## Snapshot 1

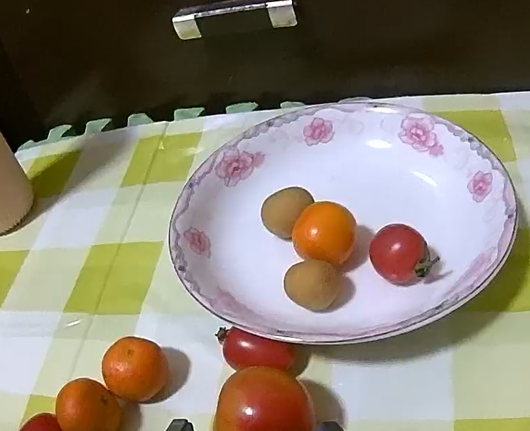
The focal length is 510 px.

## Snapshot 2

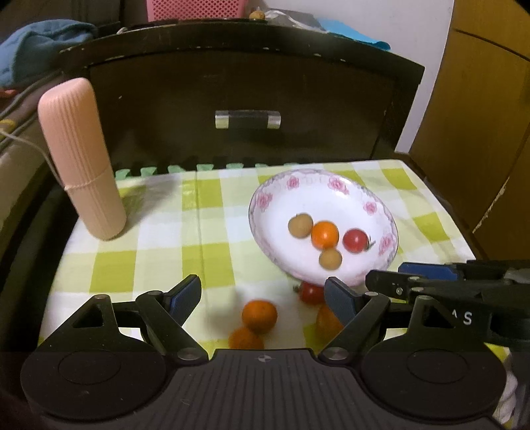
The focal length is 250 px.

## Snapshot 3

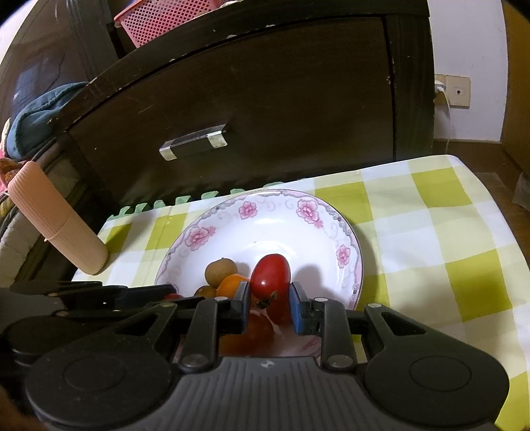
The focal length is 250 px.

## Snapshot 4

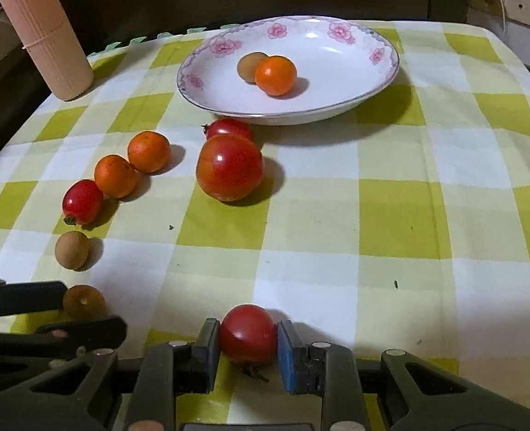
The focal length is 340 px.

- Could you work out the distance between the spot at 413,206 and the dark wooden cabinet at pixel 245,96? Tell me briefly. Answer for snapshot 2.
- Estimated: 313mm.
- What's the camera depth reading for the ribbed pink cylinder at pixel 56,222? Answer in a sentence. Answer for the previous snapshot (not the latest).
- It's about 229mm away.
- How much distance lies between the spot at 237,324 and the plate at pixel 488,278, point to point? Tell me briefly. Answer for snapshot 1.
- About 111mm apart.
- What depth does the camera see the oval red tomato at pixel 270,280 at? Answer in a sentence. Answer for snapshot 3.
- It's roughly 140mm from the lens.
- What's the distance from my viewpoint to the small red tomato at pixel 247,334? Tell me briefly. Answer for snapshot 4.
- Around 132mm.
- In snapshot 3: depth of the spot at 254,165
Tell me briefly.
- About 294mm from the camera.
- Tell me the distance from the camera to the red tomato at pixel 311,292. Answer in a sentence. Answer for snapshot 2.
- It's roughly 237mm from the lens.
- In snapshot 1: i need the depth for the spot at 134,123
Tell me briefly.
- About 437mm.
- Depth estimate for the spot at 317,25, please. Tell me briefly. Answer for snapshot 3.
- Close to 161mm.
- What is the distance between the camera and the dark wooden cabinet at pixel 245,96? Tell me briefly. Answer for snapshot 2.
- 308mm from the camera.
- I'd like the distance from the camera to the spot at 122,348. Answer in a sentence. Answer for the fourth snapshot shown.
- It's roughly 174mm from the lens.
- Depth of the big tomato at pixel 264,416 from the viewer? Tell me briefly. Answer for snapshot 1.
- Looks like 187mm.
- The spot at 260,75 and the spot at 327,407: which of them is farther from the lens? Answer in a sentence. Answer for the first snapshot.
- The spot at 260,75 is farther.
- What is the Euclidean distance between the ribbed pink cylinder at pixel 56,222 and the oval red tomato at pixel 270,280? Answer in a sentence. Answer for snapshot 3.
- I get 287mm.
